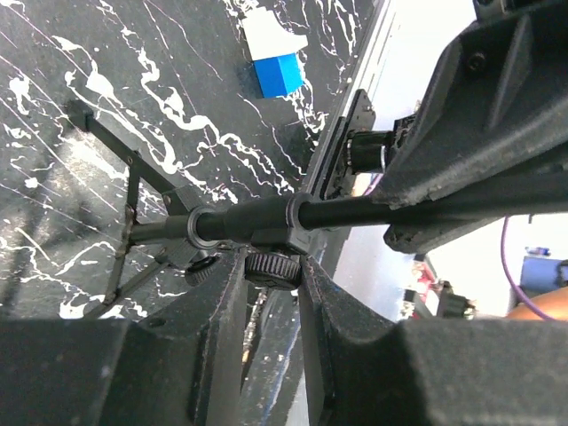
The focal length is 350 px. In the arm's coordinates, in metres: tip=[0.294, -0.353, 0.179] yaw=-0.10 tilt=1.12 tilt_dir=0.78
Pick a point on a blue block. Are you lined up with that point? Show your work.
Blue block: at (279, 73)
Going straight down, the gripper lands at: (198, 244)
Gap right in the image ≈ 0.170 m
Gap up in the image ≈ 0.139 m
Image right, in the arm's axes = (cos(yaw), sin(yaw)) = (cos(-0.10), sin(-0.10)) = (0.995, -0.100)
Image up, in the arm's axes = (-sin(yaw), cos(yaw)) = (0.100, 0.995)
Move = gap right * image right + gap up * image up = 0.170 * (0.995, -0.100) + 0.139 * (0.100, 0.995) = (0.183, 0.121) m
Goal = tip + move = (0.294, -0.353) + (0.183, 0.121) = (0.477, -0.232) m
Length of the move = sqrt(0.183^2 + 0.121^2) = 0.219 m
Lined up (within 0.02 m)? 0.219 >= 0.02, so no
